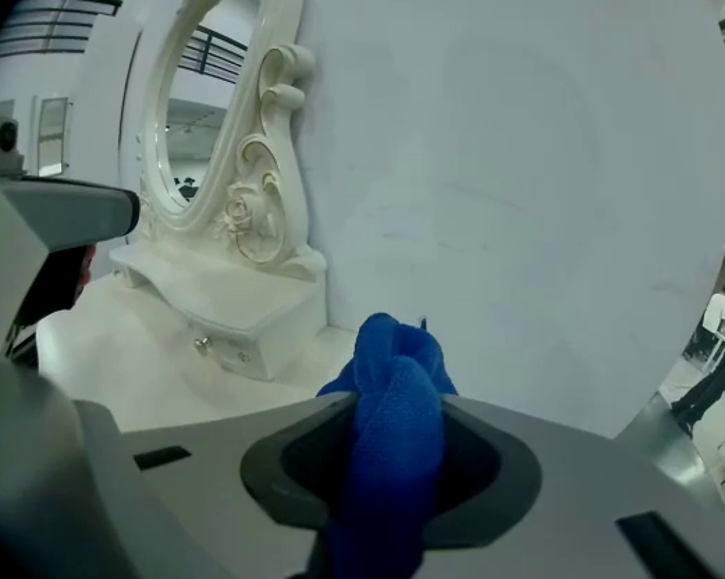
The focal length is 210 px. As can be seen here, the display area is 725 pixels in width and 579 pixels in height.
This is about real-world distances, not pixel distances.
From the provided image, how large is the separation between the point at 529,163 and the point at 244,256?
413 millimetres

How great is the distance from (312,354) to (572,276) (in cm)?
35.9

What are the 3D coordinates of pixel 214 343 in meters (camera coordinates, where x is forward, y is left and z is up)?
(0.230, 0.180, -0.064)

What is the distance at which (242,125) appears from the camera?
234 millimetres

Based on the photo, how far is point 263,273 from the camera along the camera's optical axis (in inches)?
12.66

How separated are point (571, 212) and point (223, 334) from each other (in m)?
0.396

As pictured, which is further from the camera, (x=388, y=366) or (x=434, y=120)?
(x=434, y=120)

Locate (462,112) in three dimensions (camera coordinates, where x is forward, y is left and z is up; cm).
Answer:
(17.3, -10.4, 19.7)

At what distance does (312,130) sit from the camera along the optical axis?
247mm

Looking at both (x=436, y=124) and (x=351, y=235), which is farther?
(x=351, y=235)

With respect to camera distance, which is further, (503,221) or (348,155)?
(348,155)

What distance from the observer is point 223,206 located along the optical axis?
1.030ft

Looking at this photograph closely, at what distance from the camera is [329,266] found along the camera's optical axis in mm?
312

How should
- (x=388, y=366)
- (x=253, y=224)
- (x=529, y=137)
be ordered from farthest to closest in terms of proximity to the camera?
(x=253, y=224) > (x=529, y=137) > (x=388, y=366)

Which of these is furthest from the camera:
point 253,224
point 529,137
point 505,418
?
point 253,224

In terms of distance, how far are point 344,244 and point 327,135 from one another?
0.149 meters

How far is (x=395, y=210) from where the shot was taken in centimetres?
24.5

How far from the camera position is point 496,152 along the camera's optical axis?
176mm

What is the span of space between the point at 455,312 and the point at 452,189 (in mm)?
154

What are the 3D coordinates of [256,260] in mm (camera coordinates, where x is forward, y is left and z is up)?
(313, 164, 43)

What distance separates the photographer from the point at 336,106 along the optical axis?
0.223 m

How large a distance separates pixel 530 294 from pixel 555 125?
0.202 m

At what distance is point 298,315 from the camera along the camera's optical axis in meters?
0.274
